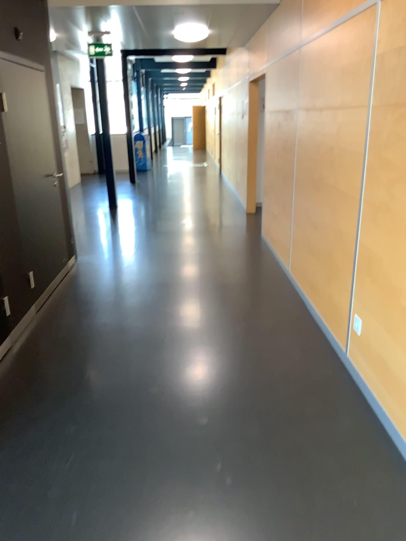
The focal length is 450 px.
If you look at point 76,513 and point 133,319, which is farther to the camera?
point 133,319

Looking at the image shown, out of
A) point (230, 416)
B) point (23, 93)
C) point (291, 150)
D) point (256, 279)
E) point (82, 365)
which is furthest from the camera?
point (256, 279)

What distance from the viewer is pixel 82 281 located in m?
4.50

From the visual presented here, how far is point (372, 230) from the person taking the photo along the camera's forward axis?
241 centimetres

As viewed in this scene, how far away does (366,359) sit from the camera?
250cm

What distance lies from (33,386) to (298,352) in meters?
1.73

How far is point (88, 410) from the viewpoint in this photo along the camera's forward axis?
2.50 meters

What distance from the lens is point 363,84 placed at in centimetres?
238

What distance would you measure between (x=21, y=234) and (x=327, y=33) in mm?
2605

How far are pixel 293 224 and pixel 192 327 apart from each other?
1.40m

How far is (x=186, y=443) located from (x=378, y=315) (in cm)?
121

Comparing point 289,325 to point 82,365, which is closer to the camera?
point 82,365

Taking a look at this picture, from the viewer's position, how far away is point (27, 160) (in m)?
3.50

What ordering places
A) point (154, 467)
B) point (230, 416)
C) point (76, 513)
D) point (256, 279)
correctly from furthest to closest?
point (256, 279)
point (230, 416)
point (154, 467)
point (76, 513)

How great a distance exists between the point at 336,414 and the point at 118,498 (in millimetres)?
1219

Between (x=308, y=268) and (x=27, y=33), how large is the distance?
3.06 meters

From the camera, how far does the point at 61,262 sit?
177 inches

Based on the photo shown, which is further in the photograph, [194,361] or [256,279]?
[256,279]

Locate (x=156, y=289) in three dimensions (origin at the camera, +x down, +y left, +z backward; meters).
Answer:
(0.24, 0.43, -4.25)

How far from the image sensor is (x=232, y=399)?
2.58m

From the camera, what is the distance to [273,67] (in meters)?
4.89

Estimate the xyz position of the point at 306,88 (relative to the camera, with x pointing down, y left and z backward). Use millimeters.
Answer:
(-1399, -831, -3561)

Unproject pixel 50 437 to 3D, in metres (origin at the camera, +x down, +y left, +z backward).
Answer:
(0.89, 0.78, -2.30)
